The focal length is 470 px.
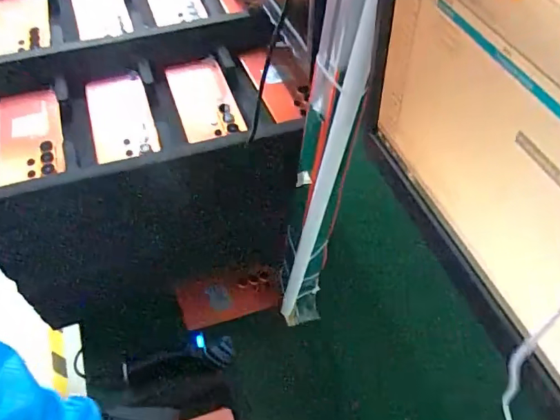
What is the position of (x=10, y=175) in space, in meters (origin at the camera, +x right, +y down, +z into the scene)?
(-0.321, -0.042, 0.539)

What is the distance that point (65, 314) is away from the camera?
68.8 cm

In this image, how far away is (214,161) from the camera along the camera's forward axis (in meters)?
0.60

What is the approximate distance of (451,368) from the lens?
0.62 meters

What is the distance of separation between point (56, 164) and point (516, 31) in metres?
0.52

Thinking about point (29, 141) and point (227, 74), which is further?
point (227, 74)

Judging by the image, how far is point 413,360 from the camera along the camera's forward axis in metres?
0.65

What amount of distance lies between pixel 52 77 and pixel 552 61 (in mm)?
620

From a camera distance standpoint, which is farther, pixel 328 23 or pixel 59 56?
pixel 59 56

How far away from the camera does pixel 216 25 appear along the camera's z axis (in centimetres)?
72.6

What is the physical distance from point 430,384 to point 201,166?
1.346ft

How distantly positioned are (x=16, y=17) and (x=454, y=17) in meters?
0.71

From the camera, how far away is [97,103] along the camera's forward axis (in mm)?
664

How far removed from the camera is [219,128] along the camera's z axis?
2.029ft

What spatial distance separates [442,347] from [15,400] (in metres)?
0.50

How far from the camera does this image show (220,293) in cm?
78.3

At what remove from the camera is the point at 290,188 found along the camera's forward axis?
66.1 centimetres

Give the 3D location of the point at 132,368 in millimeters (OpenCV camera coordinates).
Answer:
(-226, 242, 705)

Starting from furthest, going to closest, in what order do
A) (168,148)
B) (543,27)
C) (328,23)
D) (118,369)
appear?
(118,369) > (168,148) > (328,23) > (543,27)

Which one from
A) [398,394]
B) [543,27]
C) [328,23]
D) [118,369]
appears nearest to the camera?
[543,27]

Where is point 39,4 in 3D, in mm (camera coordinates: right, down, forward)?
(-389, -332, 734)

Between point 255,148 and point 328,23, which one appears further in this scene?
point 255,148

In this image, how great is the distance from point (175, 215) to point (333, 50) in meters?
0.29
